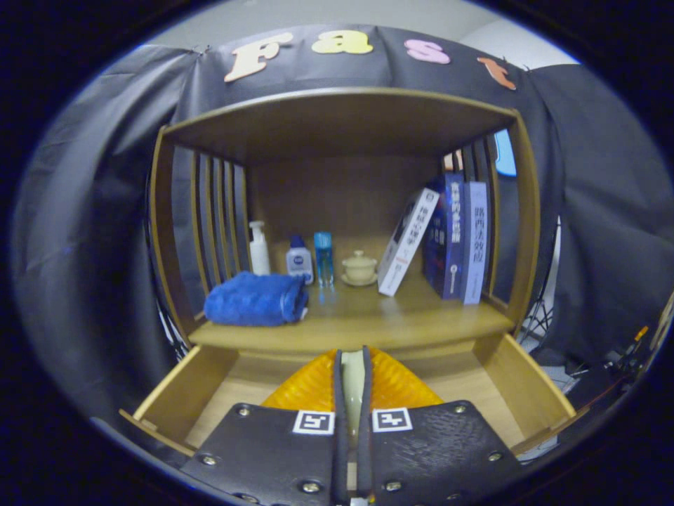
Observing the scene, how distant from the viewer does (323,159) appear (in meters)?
0.571

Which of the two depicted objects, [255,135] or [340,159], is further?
[340,159]

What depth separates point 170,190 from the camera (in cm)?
27.6

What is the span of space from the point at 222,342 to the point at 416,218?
423 millimetres

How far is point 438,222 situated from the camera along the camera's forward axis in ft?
1.420

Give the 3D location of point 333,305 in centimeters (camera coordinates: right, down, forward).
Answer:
(-0.8, 11.5, 43.1)

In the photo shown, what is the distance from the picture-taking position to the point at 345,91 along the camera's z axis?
0.749ft

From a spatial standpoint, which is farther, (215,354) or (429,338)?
(215,354)

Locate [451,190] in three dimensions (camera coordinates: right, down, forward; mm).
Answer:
(206, -134, 371)

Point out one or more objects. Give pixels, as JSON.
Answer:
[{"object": "open drawer", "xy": [179, 393]}]

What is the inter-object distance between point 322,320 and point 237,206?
39.5 cm

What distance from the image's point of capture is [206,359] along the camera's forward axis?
0.308 meters

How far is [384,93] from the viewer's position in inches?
8.92

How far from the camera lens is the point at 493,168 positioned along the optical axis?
12.42 inches

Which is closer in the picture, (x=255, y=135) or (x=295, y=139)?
(x=255, y=135)

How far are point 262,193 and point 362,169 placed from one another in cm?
28.2

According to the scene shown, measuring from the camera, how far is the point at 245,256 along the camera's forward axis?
55.6 centimetres

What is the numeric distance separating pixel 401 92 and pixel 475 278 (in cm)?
37.6
